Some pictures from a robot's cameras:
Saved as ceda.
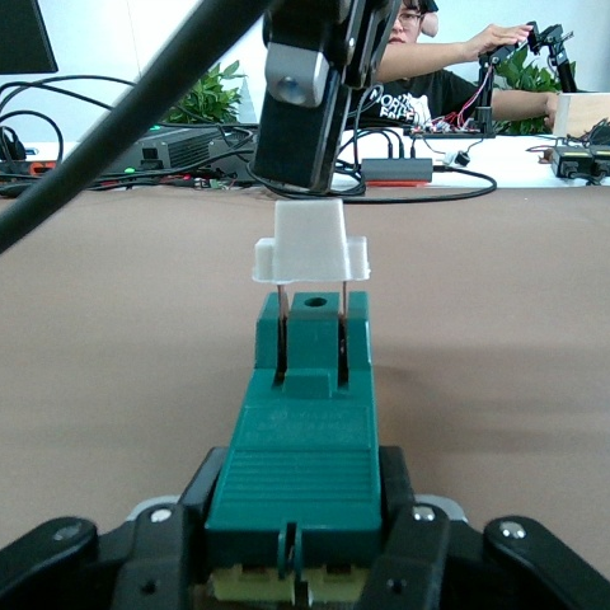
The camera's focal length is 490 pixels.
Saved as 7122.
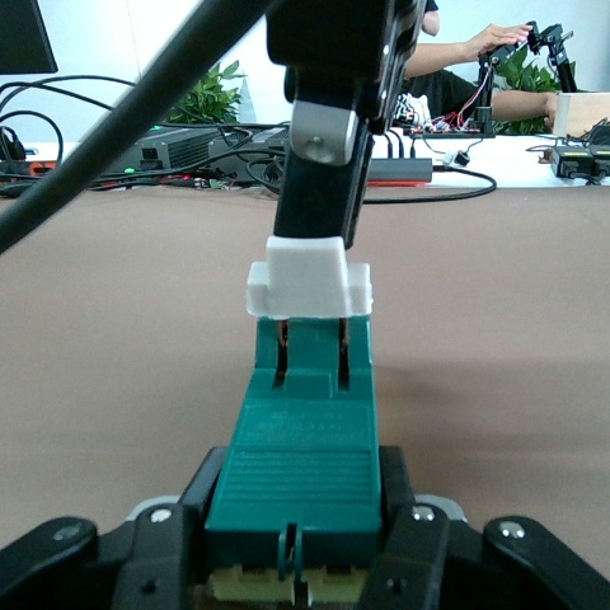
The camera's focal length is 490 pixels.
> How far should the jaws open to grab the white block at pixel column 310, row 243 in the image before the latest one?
Roughly 37mm.
